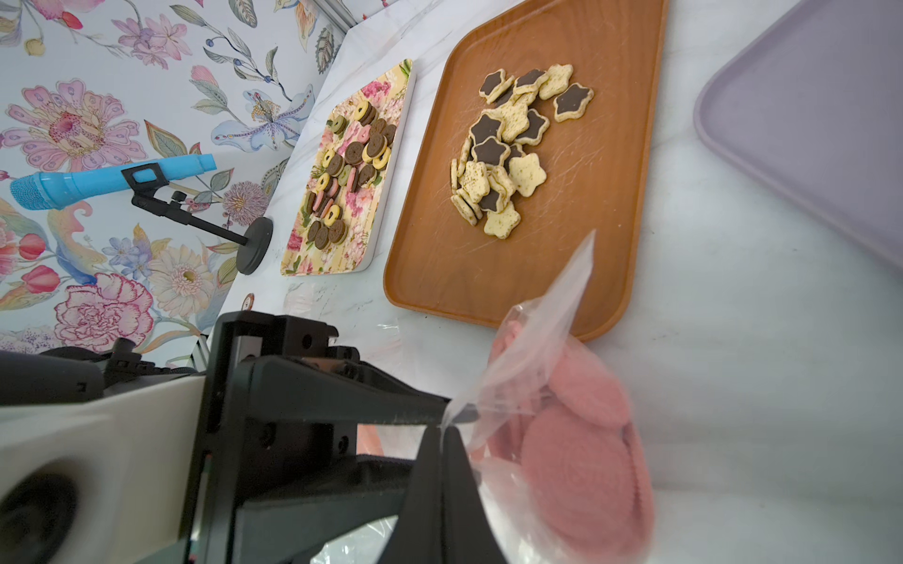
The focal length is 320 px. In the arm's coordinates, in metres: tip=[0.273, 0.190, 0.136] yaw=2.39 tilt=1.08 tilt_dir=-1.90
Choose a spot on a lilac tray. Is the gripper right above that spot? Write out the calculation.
Lilac tray: at (801, 108)
Spot straight below the gripper: (574, 448)
Offset right in the picture ≈ 0.146 m
Offset up in the picture ≈ 0.147 m
Picture right, in the arm's axes = (cos(yaw), sin(yaw)) = (cos(2.39), sin(2.39)) = (-0.731, 0.683)
Picture up, in the arm's axes = (-sin(yaw), cos(yaw)) = (-0.683, -0.731)
Move = offset right · picture right + offset up · picture up = 0.146 · (-0.731, 0.683) + 0.147 · (-0.683, -0.731) = (-0.207, -0.008) m
Target = tip + move = (0.273, 0.190) + (-0.207, -0.008) = (0.066, 0.182) m
Distance to move = √((-0.207)² + (-0.008)²) = 0.207 m
Lined up (within 0.02 m)? 0.207 ≥ 0.02, so no
